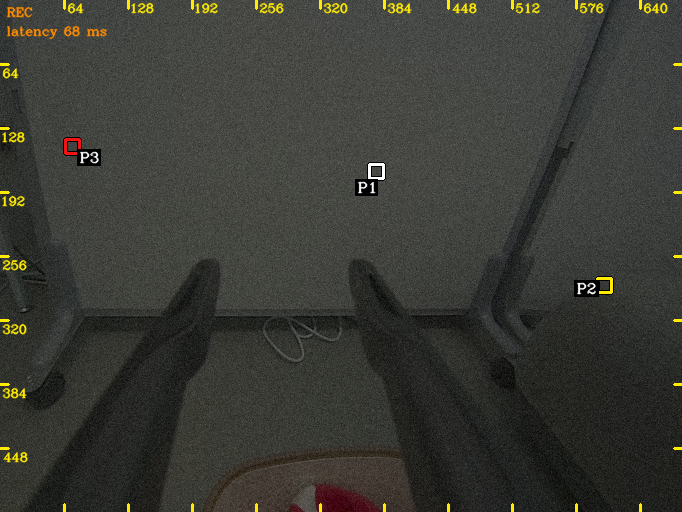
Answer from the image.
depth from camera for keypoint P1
68.8 cm
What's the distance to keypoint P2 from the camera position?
59.1 cm
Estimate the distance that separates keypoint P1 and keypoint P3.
54.9 cm
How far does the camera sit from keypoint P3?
52.7 cm
